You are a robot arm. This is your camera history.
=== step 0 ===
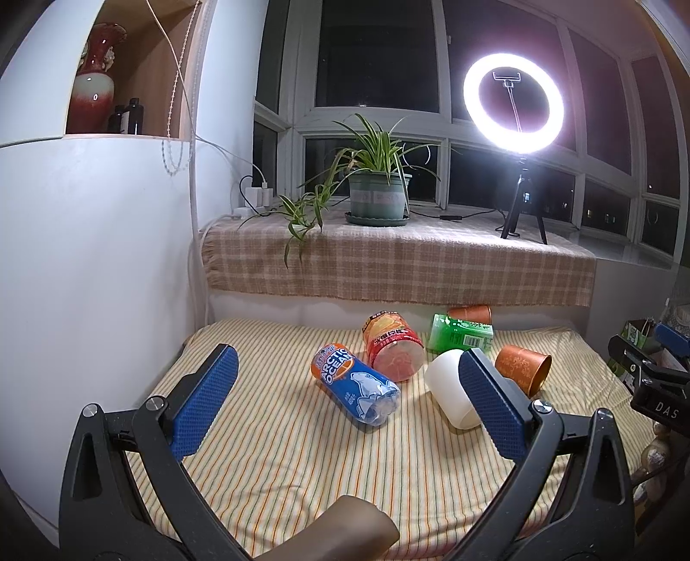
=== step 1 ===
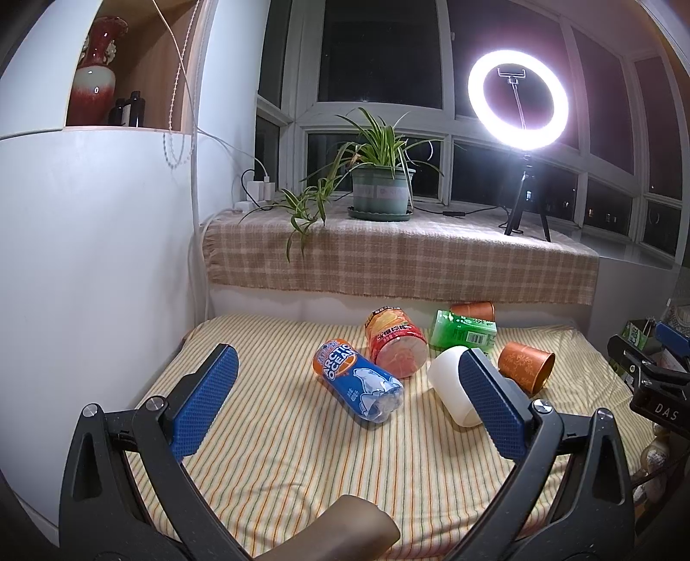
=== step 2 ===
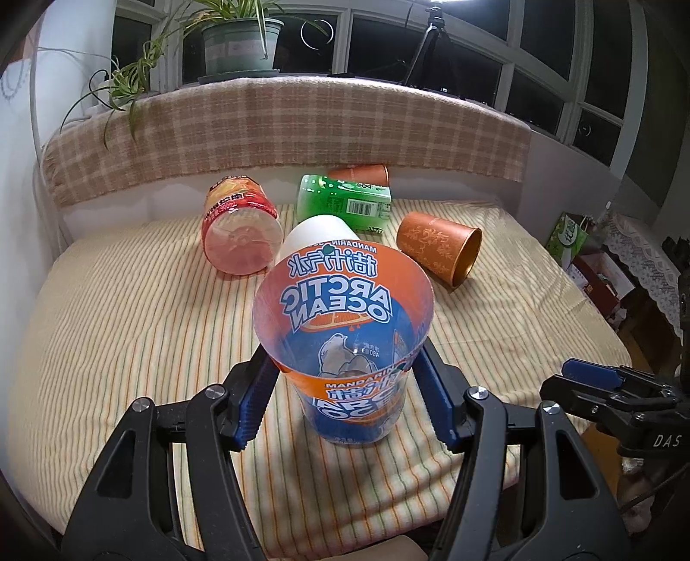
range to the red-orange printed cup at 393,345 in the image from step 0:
14.1 inches
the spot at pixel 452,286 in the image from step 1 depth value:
19.3 inches
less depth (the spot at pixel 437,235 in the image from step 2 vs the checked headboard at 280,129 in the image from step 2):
the spot at pixel 437,235 in the image from step 2
